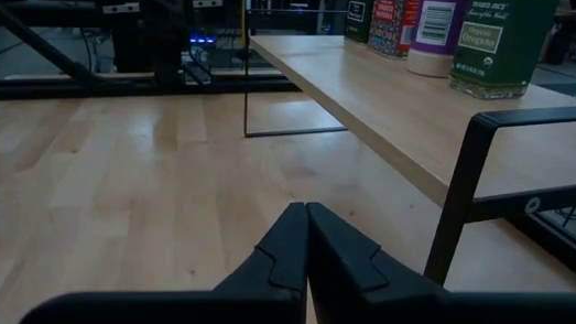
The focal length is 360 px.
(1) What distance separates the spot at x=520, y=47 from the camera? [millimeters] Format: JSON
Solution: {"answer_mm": 255}
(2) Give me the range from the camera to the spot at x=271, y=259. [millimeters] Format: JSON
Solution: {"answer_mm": 69}
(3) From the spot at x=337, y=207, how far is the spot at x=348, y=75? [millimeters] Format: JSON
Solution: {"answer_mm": 154}
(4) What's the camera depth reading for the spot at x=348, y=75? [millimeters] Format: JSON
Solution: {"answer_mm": 302}
